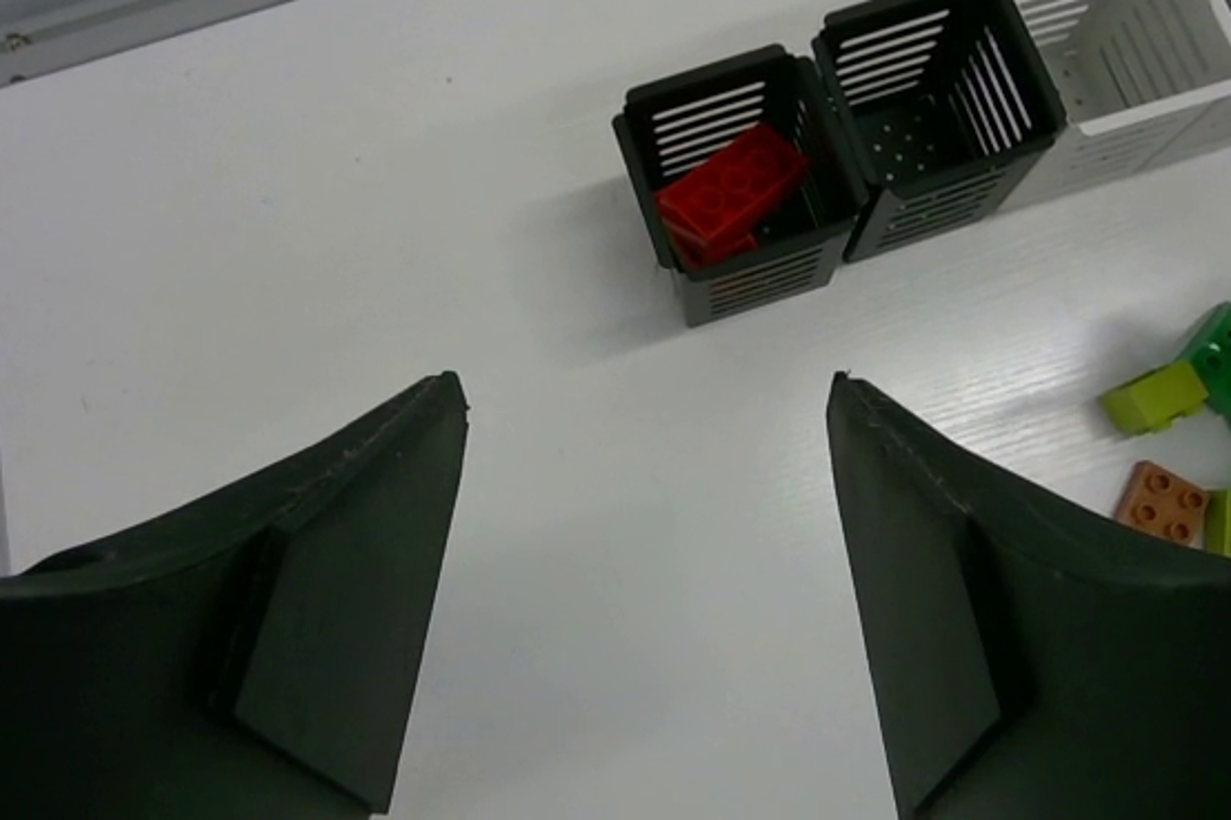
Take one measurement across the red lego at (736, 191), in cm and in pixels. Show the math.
Actual size ≈ 3.6 cm
Edges: (712, 158), (758, 221)
Apparent size = √((758 − 712)² + (221 − 158)²) = 78 px
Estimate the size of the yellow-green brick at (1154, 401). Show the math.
Actual size ≈ 4.2 cm
Edges: (1113, 421), (1201, 380)
Apparent size = √((1201 − 1113)² + (421 − 380)²) = 97 px
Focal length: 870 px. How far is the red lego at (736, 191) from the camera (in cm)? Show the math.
Depth = focal length × actual size ÷ apparent size = 870 × 3.6 ÷ 78 = 40.2 cm
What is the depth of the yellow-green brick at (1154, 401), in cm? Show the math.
Depth = focal length × actual size ÷ apparent size = 870 × 4.2 ÷ 97 = 37.7 cm
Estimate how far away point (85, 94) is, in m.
0.49
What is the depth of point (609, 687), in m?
0.40
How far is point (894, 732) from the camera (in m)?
0.11
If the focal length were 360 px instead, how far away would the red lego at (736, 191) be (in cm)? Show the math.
Depth = focal length × actual size ÷ apparent size = 360 × 3.6 ÷ 78 = 16.6 cm
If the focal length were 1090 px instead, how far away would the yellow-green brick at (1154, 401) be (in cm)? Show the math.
Depth = focal length × actual size ÷ apparent size = 1090 × 4.2 ÷ 97 = 47.2 cm
